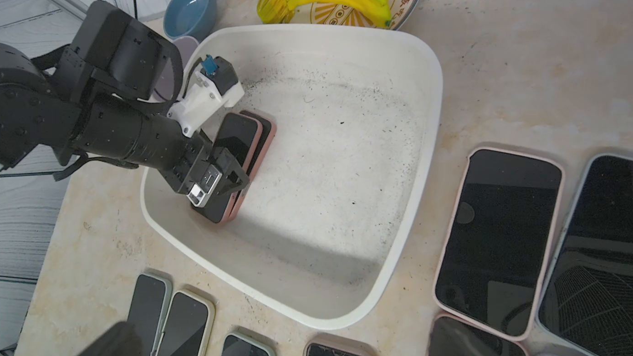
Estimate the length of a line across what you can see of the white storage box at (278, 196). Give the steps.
True span ≈ 28.0 cm
Edge pixels: (242, 291), (345, 26)
Span in the image = √((345 − 242)² + (291 − 26)²) = 284 px
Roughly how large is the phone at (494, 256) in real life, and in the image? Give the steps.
True span ≈ 15.0 cm
Edge pixels: (477, 326), (521, 153)
Span in the image = √((521 − 477)² + (326 − 153)²) = 179 px
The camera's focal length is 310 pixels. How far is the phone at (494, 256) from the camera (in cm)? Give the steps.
Depth = focal length × true span ÷ span in the image = 310 × 15.0 ÷ 179 = 26.0 cm
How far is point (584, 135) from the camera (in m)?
0.272
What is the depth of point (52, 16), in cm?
70.1
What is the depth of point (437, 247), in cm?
30.2
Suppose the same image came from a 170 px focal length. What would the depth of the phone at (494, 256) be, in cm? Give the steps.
Depth = focal length × true span ÷ span in the image = 170 × 15.0 ÷ 179 = 14.2 cm
